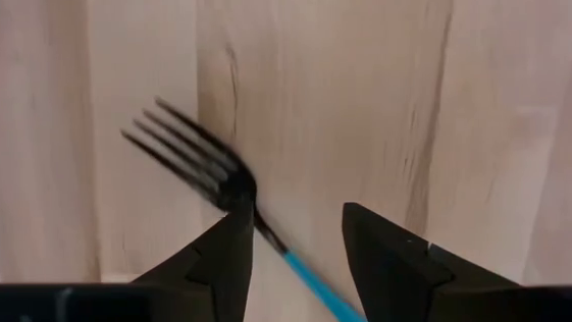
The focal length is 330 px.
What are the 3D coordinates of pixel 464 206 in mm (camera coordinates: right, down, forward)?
(71, 18, 134)

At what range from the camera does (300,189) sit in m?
0.131

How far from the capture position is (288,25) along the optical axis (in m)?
0.117

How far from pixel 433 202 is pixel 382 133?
0.035 m

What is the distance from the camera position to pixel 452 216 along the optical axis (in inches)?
5.31

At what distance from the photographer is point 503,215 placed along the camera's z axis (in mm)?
135

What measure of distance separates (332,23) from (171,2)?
0.189 feet

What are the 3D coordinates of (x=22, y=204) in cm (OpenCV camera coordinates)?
(-11.0, 1.8, 13.1)

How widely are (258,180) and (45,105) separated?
87 millimetres

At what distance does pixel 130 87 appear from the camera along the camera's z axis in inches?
4.75

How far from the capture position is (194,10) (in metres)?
0.115

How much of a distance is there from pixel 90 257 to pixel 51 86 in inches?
2.84

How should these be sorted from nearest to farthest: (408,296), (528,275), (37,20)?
(408,296) < (37,20) < (528,275)

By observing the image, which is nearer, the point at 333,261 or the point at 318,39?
the point at 318,39

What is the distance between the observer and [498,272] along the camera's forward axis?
0.141m

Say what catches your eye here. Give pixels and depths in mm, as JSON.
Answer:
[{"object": "dark blue-handled fork", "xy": [215, 179], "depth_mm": 129}]

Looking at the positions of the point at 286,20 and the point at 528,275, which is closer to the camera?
the point at 286,20

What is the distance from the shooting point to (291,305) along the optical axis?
14.4 cm
